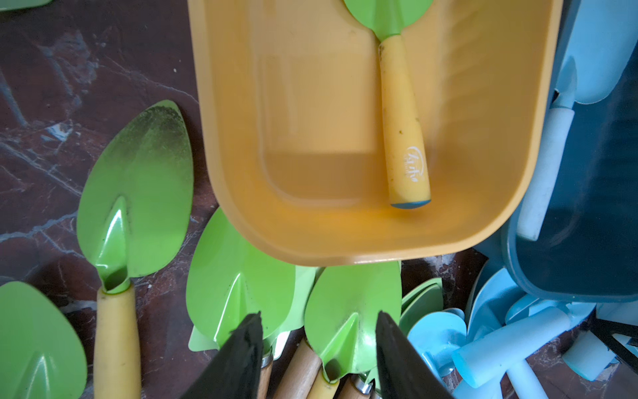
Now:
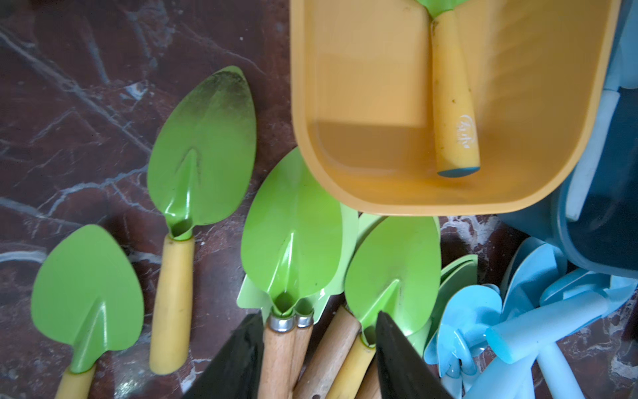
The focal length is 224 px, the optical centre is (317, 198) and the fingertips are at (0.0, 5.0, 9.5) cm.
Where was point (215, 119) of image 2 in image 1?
[146, 161]
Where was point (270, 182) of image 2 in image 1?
[215, 221]
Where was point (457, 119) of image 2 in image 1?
[404, 151]
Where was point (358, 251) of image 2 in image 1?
[317, 284]
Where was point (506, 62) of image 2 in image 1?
[458, 85]
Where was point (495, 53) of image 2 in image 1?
[448, 75]
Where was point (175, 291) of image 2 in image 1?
[113, 347]
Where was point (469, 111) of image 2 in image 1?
[417, 142]
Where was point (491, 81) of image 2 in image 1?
[444, 104]
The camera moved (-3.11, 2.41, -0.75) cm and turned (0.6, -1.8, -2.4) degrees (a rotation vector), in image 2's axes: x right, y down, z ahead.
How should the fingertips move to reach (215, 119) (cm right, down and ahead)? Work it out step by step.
Same point in image 1: (146, 161)
Lens distortion: small
Corrected for the turn = (146, 161) rotated by (-0.6, 1.8, 2.4) degrees = (159, 157)
Parallax in x = 159 - 215 = -56 px
Pixels from centre = 159 - 317 = -158 px
Depth = (focal length × move right - pixels from centre × move ahead) / parallax = (224 × (-3.11) - (-158) × (-0.75)) / (-56) = (-696.64 - 118.5) / (-56) = -815.14 / (-56) = 14.6 cm
Right of the camera ≈ -6.7 cm
Down from the camera ≈ -4.8 cm
From the fingertips = (right, down, depth) - fingertips = (-6.7, -4.8, 14.6) - (0.0, 5.0, 9.5) = (-6.7, -9.8, 5.1) cm
Would the fingertips close on that exact spot? no
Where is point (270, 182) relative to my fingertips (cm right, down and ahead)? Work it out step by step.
Same point in image 1: (215, 221)
Lens distortion: small
Corrected for the turn = (215, 221) rotated by (-0.6, 1.8, 2.4) degrees = (222, 219)
Parallax in x = 222 - 270 = -48 px
Pixels from centre = 222 - 317 = -95 px
Depth = (focal length × move right - pixels from centre × move ahead) / parallax = (224 × (-3.11) - (-95) × (-0.75)) / (-48) = (-696.64 - 71.25) / (-48) = -767.89 / (-48) = 16.0 cm
Right of the camera = (x - centre x) × depth / focal length = (270 - 317) × 16.0 / 224 = -3.4 cm
Down from the camera = (y - centre y) × depth / focal length = (182 - 198) × 16.0 / 224 = -1.1 cm
From the fingertips = (right, down, depth) - fingertips = (-3.4, -1.1, 16.0) - (0.0, 5.0, 9.5) = (-3.4, -6.1, 6.5) cm
Would the fingertips close on that exact spot? no
